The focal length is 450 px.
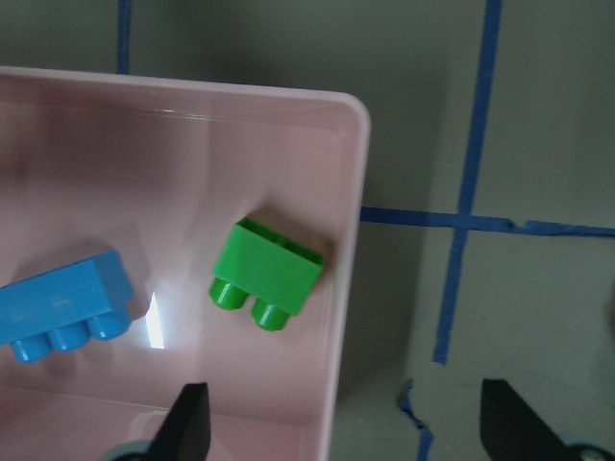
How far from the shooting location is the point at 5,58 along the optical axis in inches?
11.97

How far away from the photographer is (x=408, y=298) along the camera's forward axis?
0.31 meters

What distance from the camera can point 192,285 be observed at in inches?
12.70

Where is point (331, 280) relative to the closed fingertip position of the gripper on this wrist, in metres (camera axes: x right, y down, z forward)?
(0.003, -0.023, 0.153)

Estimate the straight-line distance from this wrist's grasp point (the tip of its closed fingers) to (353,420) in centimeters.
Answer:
19.3

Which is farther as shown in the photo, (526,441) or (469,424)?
(469,424)

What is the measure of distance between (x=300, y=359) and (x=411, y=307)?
0.293 ft

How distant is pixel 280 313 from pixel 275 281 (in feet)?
0.07

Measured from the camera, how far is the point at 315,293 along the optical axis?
0.32 metres

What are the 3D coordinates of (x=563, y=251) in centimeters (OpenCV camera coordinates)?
(17.1, 1.3, 29.9)

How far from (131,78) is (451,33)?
0.635 feet

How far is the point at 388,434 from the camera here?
333mm

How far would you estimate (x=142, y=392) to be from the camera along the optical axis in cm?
34.2

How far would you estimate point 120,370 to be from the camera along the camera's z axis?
0.34 m

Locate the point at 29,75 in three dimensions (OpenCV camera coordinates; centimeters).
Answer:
(-13.1, -7.4, 20.9)

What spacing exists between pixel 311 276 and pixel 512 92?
6.78 inches

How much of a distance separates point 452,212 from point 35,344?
0.982 ft

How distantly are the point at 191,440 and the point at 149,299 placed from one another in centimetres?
22.0

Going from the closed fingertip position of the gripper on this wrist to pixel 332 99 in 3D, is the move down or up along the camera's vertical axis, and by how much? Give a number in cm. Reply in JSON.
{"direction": "up", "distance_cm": 11.6}

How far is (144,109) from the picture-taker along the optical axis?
0.29 metres

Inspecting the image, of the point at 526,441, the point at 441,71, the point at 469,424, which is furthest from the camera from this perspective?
the point at 469,424

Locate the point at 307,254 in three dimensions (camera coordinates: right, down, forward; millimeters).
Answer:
(-1, 16, 303)

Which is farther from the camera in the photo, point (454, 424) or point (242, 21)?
point (454, 424)

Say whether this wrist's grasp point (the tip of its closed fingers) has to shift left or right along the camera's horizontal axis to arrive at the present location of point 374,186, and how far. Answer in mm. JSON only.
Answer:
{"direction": "right", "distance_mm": 32}

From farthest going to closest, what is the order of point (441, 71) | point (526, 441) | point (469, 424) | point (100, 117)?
point (469, 424) > point (100, 117) > point (441, 71) > point (526, 441)

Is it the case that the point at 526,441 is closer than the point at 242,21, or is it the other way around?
the point at 526,441

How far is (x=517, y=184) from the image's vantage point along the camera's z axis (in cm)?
29.3
